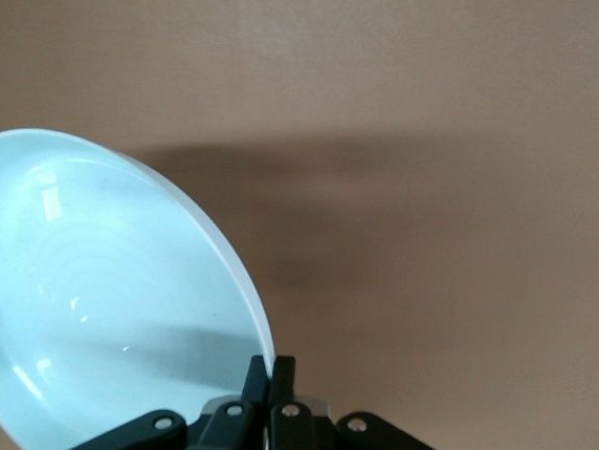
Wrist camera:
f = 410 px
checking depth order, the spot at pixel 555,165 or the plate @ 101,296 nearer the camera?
the plate @ 101,296
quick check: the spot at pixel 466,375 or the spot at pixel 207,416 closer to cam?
the spot at pixel 207,416
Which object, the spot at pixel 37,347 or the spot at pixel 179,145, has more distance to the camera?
the spot at pixel 179,145
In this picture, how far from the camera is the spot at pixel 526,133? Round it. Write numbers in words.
thirty centimetres
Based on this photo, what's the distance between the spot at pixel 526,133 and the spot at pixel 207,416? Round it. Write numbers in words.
twenty-nine centimetres
